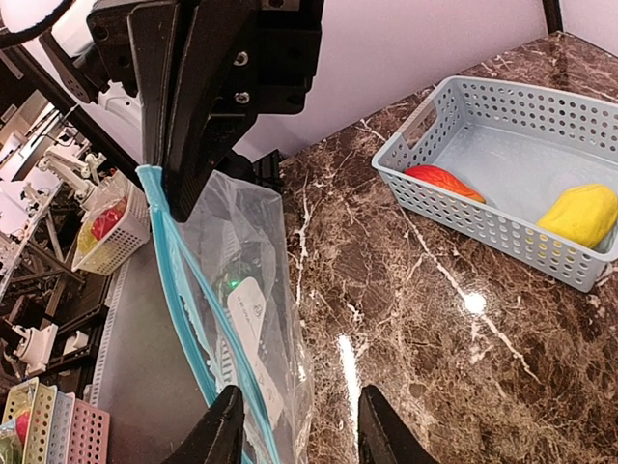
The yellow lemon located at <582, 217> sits 12.0 inches from the gripper's fingertips.
